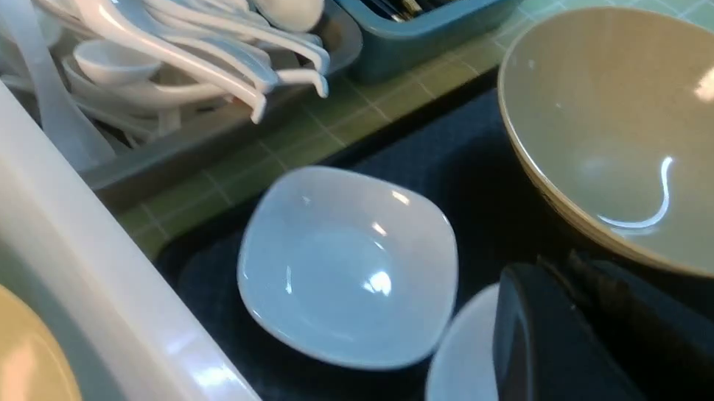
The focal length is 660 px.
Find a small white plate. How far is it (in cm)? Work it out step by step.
Position in the image: (346, 265)
Endpoints: (243, 239), (454, 300)
Size in the image = √((454 - 243)² + (300 - 239)²) = 220 px
True size ≈ 12.8 cm
Depth = focal length × true size / size in the image = 660 × 12.8 / 220 = 38.4 cm
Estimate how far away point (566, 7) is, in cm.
63.3
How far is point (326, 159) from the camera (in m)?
0.475
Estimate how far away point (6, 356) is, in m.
0.296
